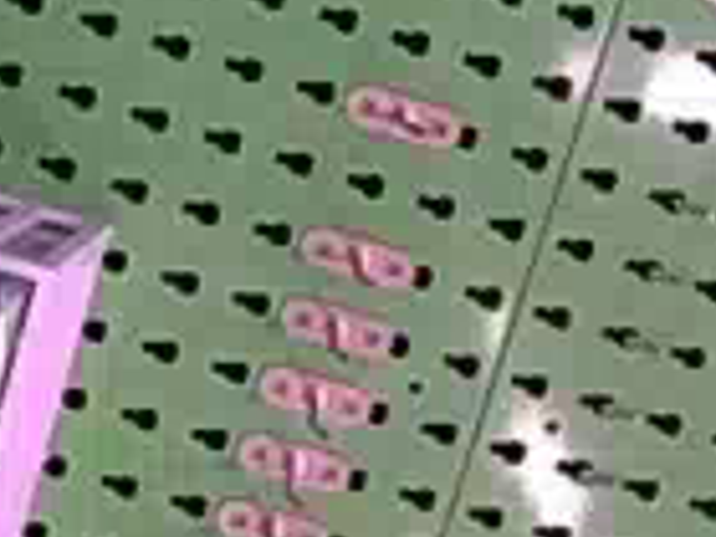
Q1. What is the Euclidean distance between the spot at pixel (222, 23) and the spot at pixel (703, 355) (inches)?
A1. 16 in

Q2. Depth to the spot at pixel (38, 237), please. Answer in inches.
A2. 25 in

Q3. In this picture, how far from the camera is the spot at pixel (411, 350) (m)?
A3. 0.76 m

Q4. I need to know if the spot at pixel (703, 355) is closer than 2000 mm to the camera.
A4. yes

